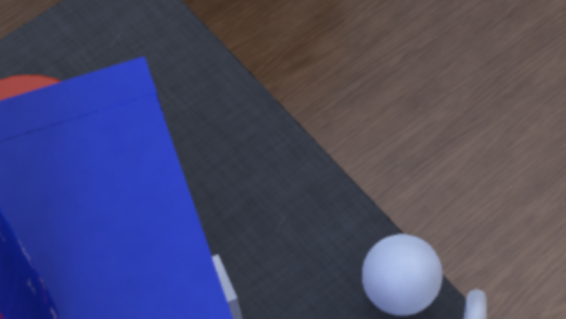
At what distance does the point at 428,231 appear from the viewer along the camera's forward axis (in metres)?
1.68

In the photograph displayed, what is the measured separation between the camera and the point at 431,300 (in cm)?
65.5

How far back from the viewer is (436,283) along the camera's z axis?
0.65 m

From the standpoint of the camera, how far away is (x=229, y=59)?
762 millimetres

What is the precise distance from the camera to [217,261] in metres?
0.66
